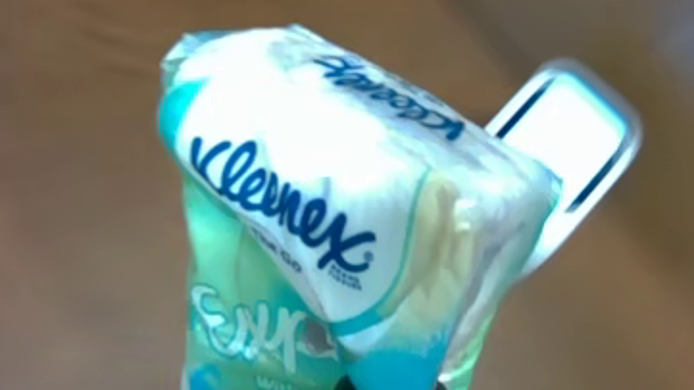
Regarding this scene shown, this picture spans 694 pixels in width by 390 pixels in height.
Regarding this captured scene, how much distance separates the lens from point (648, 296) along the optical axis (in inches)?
17.84

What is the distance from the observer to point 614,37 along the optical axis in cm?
44.8

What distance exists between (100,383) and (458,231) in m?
0.346

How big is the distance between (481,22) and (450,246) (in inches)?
18.81

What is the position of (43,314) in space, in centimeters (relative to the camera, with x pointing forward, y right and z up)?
(37.7, -17.4, -6.9)

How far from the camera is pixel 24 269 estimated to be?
0.383 m

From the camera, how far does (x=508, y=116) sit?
40.5 centimetres

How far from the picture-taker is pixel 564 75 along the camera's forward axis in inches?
16.02

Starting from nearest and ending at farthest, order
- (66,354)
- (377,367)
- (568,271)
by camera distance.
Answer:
(377,367) → (66,354) → (568,271)

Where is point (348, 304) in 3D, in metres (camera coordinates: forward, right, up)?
(0.077, 0.000, -0.013)

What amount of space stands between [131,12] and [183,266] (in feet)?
0.631

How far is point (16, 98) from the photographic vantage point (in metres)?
0.419

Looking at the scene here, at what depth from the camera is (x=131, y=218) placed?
405 mm

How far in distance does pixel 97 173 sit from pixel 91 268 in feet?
0.202

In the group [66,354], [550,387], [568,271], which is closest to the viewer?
[66,354]

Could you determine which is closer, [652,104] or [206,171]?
[206,171]

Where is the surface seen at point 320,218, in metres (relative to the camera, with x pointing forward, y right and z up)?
(0.080, -0.003, -0.003)

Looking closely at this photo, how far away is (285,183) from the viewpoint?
0.271 feet

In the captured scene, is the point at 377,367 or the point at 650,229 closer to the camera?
the point at 377,367

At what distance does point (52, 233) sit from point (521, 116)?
30.3 centimetres

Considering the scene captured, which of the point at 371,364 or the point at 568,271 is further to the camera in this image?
the point at 568,271

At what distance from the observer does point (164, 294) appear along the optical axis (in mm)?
392

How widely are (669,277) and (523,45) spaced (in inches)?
8.75
